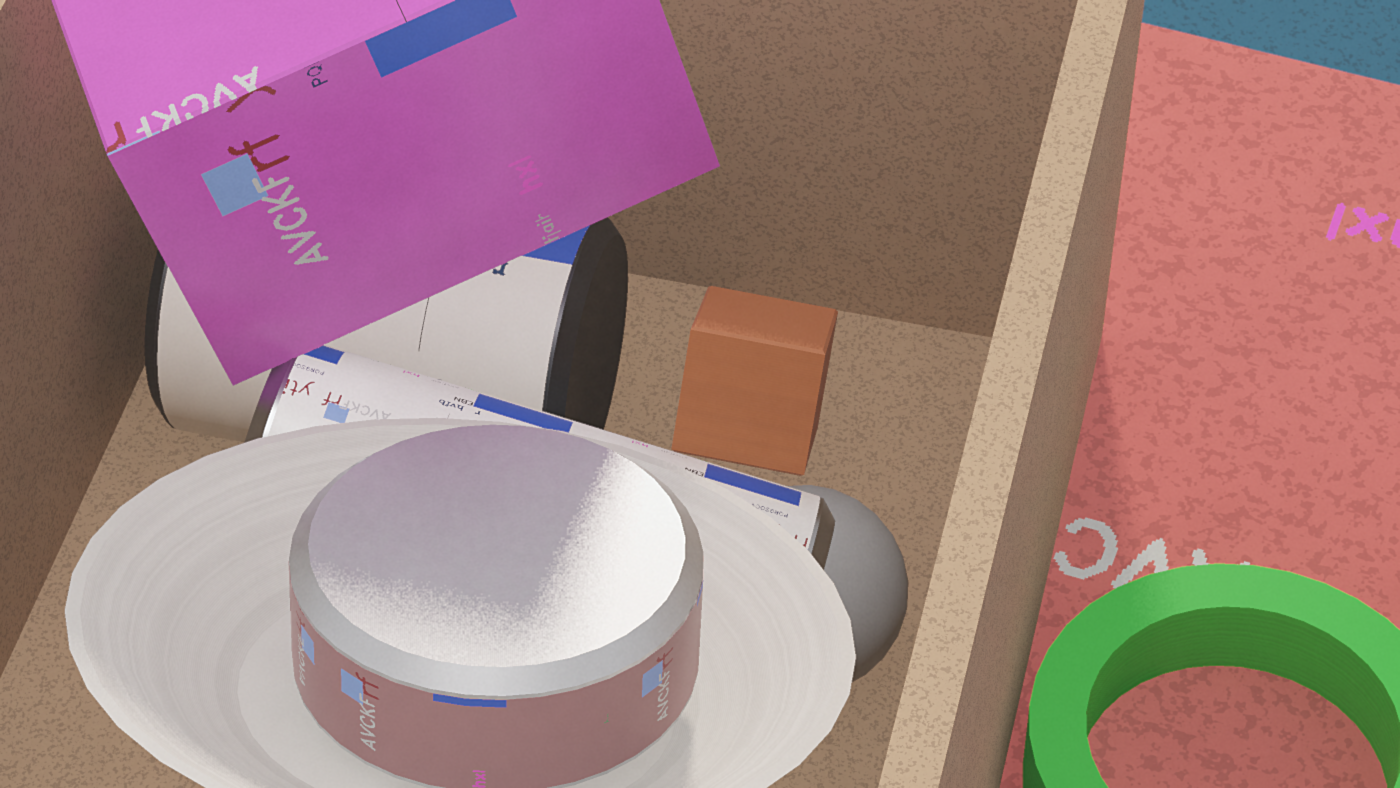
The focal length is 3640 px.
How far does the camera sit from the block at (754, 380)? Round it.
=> 84 cm.
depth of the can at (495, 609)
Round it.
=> 73 cm.
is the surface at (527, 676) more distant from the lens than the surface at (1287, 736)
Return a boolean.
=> False
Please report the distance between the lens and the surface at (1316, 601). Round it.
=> 90 cm.
